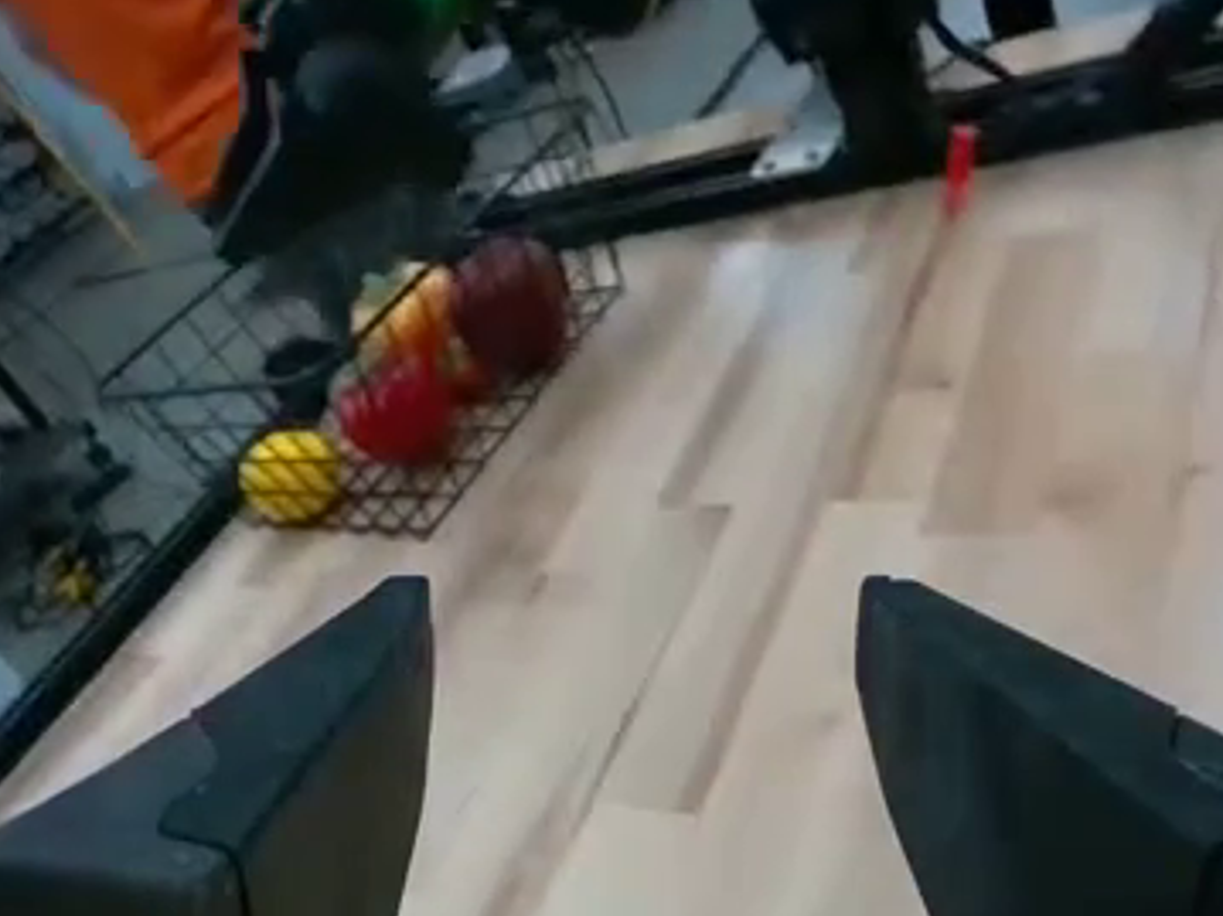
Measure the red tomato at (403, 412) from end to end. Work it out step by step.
Physical span ~ 6.5 cm
Edge pixels: (338, 412), (451, 412)
Span in the image = 451 - 338 = 113 px
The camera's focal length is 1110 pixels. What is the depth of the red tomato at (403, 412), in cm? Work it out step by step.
Depth = focal length * physical span / span in the image = 1110 * 6.5 / 113 = 63.8 cm
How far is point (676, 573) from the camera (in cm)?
47.7
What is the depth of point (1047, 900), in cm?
7.3
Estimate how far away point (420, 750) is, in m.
0.099
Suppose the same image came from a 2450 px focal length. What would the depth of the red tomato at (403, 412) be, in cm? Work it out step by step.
Depth = focal length * physical span / span in the image = 2450 * 6.5 / 113 = 140.9 cm
